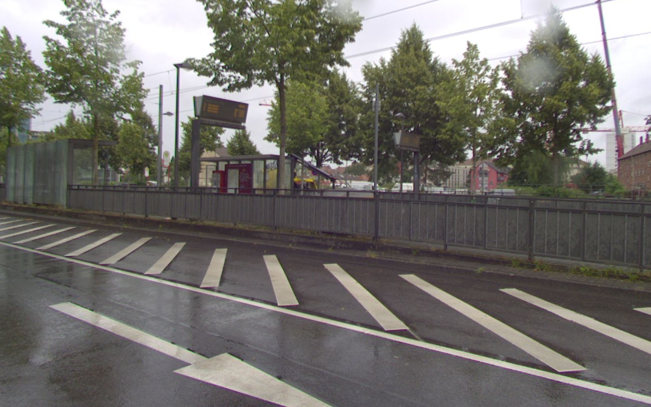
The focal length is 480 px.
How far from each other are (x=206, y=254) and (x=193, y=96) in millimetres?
4396

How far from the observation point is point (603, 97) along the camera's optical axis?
28730 millimetres

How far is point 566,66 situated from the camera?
26.7 meters

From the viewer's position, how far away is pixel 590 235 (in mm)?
6776

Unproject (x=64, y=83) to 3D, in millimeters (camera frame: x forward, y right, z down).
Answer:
(16557, -9114, -4059)

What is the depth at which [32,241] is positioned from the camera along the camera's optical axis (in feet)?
40.4

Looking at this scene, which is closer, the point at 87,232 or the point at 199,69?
the point at 199,69

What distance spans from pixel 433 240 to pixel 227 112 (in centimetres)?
800

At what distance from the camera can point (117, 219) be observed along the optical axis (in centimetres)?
1546

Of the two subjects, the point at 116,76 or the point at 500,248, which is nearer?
the point at 500,248

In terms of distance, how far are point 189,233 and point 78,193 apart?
7.84 meters

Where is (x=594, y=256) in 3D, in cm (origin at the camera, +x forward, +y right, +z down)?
(678, 378, 72)

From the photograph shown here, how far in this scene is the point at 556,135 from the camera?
29.0 metres

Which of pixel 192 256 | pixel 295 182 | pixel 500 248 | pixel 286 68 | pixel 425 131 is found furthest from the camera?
pixel 425 131

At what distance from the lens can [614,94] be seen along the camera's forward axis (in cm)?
2831

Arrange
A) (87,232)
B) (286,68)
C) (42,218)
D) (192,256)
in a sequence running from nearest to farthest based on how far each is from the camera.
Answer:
1. (286,68)
2. (192,256)
3. (87,232)
4. (42,218)

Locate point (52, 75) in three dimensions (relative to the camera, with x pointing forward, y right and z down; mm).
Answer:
(17002, -9822, -4482)

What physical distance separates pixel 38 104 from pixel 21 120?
209 centimetres

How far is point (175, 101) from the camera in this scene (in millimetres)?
13707

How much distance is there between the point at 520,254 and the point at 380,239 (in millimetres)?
2581

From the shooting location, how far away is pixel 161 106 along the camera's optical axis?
3626 cm

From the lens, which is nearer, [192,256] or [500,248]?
[500,248]

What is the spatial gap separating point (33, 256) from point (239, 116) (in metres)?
6.59
